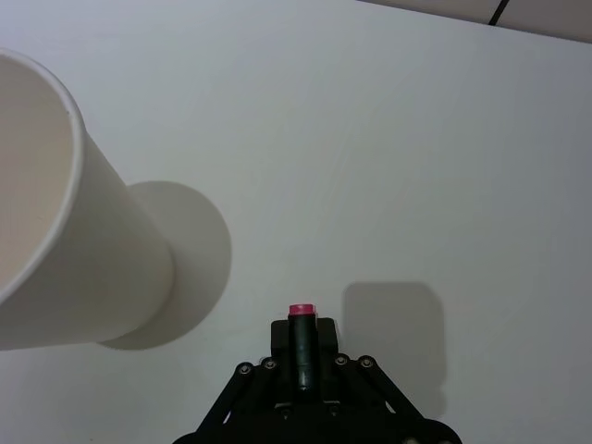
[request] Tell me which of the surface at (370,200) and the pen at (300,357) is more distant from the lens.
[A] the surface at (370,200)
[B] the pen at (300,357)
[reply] [A] the surface at (370,200)
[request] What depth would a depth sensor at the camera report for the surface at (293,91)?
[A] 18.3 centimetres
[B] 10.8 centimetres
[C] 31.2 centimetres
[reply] [C] 31.2 centimetres
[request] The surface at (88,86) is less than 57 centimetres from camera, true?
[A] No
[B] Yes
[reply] [B] Yes
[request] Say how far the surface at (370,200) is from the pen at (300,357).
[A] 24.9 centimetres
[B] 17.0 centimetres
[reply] [B] 17.0 centimetres
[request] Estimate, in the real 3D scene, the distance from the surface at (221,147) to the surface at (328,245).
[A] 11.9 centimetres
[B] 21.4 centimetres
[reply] [A] 11.9 centimetres
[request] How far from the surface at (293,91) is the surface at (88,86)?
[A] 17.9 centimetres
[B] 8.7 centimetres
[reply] [A] 17.9 centimetres
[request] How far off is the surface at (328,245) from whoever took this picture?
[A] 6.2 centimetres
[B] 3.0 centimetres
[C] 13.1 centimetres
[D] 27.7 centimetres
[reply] [D] 27.7 centimetres
